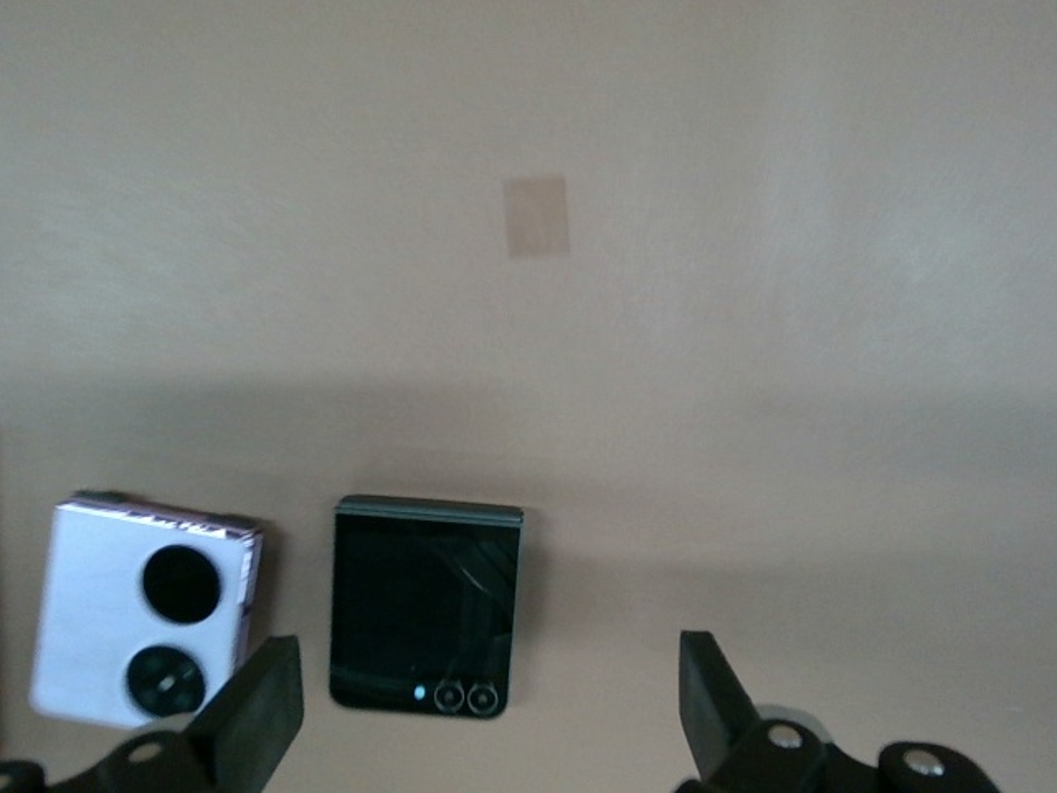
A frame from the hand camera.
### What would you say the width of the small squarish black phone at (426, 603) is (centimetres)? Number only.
6.9

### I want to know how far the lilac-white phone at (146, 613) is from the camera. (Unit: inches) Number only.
9.7

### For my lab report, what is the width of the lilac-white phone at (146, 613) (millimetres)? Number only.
79

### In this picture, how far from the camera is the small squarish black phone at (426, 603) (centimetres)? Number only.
24.4

